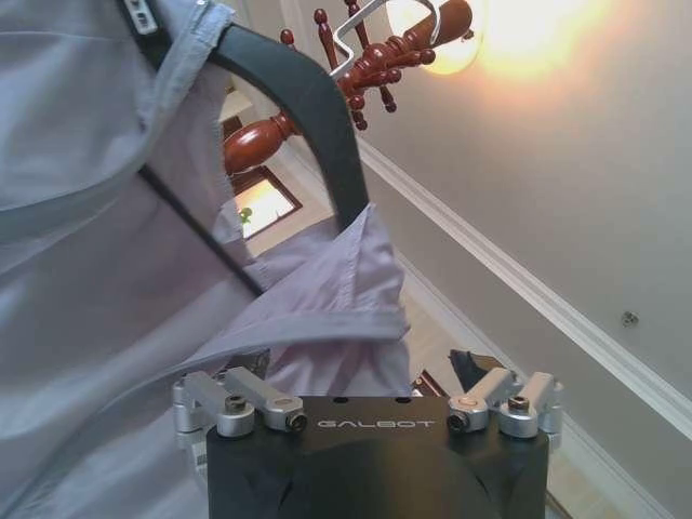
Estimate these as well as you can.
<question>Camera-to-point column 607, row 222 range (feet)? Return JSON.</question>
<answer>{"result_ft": 6.8}</answer>
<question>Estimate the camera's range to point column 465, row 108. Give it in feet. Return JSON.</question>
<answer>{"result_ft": 8.1}</answer>
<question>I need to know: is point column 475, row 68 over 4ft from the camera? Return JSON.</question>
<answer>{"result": true}</answer>
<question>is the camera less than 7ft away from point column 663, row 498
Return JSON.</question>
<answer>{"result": false}</answer>
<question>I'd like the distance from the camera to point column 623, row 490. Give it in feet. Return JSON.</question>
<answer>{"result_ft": 9.8}</answer>
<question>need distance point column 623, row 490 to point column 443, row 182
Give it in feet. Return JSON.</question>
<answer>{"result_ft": 8.4}</answer>
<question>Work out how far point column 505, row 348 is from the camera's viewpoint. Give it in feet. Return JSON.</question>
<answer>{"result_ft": 11.6}</answer>
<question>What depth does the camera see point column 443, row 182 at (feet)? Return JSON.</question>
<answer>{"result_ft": 10.2}</answer>
